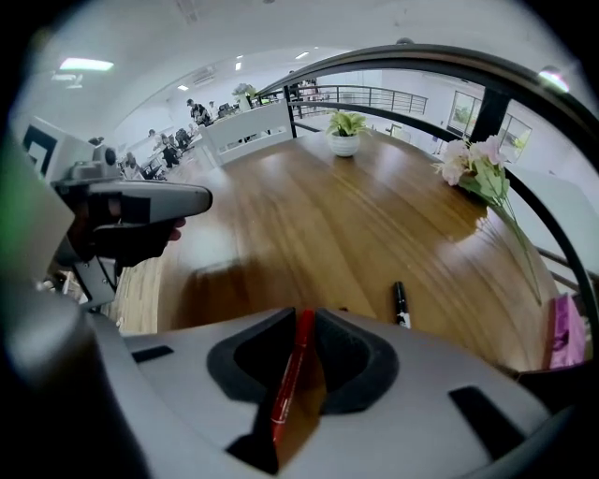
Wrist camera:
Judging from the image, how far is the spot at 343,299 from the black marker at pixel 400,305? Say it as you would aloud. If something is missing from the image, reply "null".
Forty-seven millimetres
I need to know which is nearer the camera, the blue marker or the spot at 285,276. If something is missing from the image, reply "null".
null
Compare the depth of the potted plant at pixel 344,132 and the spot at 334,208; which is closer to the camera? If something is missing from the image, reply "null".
The spot at 334,208
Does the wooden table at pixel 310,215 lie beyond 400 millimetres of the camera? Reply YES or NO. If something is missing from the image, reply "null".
NO
